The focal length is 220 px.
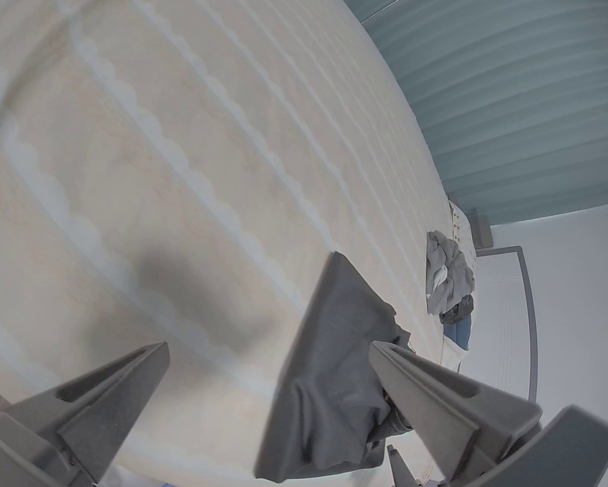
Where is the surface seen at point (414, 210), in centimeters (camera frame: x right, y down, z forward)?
(28.1, -8.1, 53.5)

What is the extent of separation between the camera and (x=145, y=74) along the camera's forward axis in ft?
0.356

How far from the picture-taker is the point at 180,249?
122mm

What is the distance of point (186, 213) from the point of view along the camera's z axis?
0.128 meters

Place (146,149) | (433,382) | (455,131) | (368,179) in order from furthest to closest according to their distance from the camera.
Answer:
(455,131), (368,179), (146,149), (433,382)

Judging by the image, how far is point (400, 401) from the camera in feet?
0.237

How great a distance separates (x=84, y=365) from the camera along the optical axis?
2.71 inches

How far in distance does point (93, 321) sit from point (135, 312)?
0.078 feet

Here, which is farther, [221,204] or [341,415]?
[341,415]

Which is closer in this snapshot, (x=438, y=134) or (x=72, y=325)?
(x=72, y=325)

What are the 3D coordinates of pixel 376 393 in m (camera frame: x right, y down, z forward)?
(0.099, 0.190, 0.248)

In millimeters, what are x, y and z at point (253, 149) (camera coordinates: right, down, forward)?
(-42, -83, 179)

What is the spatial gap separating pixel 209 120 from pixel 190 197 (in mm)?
69

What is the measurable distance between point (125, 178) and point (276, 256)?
0.127 m

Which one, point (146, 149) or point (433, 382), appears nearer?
point (433, 382)

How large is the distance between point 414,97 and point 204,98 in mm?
1561

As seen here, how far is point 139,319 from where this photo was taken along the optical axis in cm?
9.7

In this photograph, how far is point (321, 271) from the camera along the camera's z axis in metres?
0.224

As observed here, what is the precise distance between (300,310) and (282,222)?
0.080m

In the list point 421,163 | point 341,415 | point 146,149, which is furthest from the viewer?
point 421,163

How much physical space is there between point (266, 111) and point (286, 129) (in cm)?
2.9

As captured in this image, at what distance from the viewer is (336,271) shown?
0.748 ft

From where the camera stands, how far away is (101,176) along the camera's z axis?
8.8 cm
